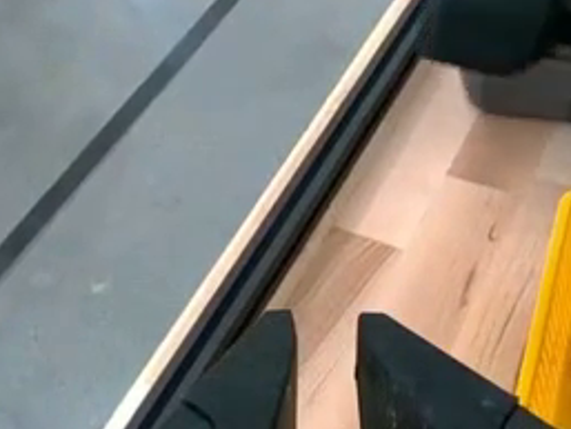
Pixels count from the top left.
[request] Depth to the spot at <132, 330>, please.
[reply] around 4.7 feet
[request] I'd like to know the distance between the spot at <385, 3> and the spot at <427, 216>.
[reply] around 5.1 feet
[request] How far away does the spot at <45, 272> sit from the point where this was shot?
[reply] around 5.2 feet
